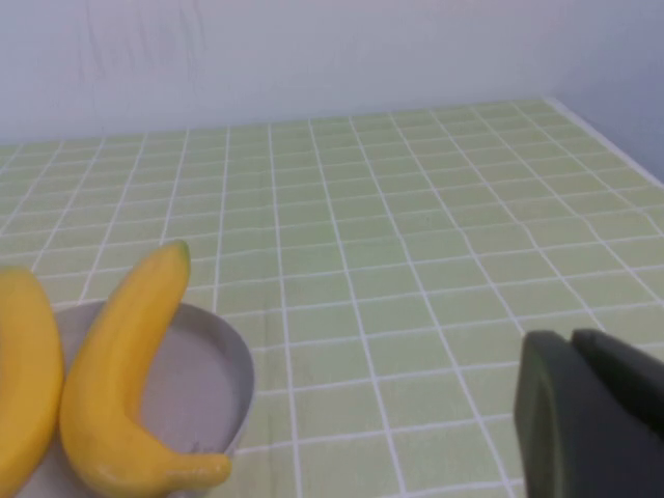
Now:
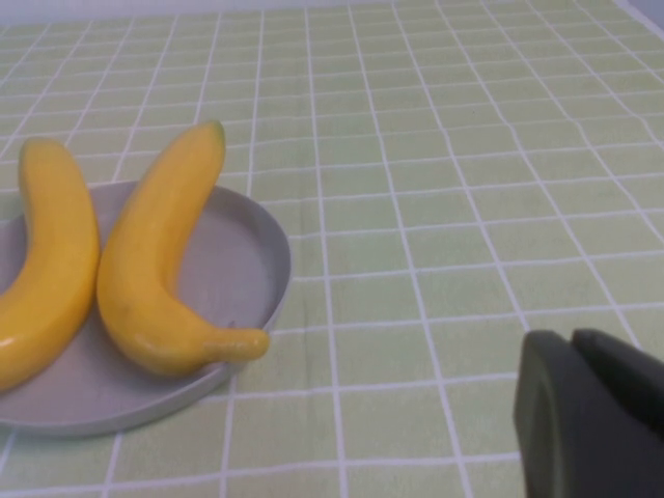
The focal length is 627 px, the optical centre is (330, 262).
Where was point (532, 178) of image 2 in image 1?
[485, 281]
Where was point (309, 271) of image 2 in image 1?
[274, 384]
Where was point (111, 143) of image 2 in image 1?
[80, 262]
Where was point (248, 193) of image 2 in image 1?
[214, 307]
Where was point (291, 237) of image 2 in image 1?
[255, 349]
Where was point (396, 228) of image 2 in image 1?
[358, 336]
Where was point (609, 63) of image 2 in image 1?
[552, 167]
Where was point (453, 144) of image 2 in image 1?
[410, 250]
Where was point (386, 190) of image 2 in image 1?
[347, 297]
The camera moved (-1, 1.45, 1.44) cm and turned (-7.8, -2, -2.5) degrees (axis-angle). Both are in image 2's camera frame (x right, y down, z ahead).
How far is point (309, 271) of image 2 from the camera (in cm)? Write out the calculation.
Match in image 1: (274, 384)
Lens distortion: small
Without the rotation = (274, 384) rotated by (7.8, 2, 2.5) degrees = (293, 295)
Shift in y = 295 - 271 = 24 px
Pixels from centre = 295 - 262 = 33 px
Depth = (focal length * move down - pixels from centre * move ahead) / shift = (627 * 1.45 - 33 * 1.44) / 24 = (909.15 - 47.52) / 24 = 861.63 / 24 = 35.9 cm
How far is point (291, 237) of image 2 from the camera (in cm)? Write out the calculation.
Match in image 1: (255, 349)
Lens distortion: small
Without the rotation = (255, 349) rotated by (7.8, 2, 2.5) degrees = (276, 260)
Shift in y = 260 - 237 = 23 px
Pixels from centre = 260 - 262 = -2 px
Depth = (focal length * move down - pixels from centre * move ahead) / shift = (627 * 1.45 - (-2) * 1.44) / 23 = (909.15 - (-2.88)) / 23 = 912.03 / 23 = 39.7 cm
